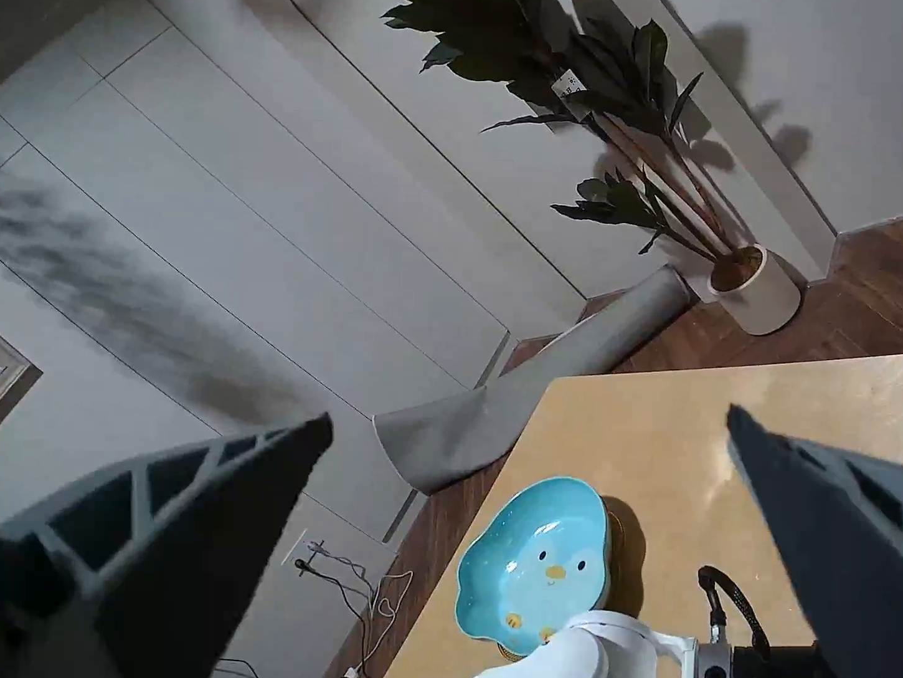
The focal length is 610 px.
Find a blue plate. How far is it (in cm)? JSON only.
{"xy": [535, 572], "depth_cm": 75.6}
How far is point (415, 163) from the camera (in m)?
2.586
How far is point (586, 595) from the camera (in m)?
0.683
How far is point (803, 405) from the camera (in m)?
0.672
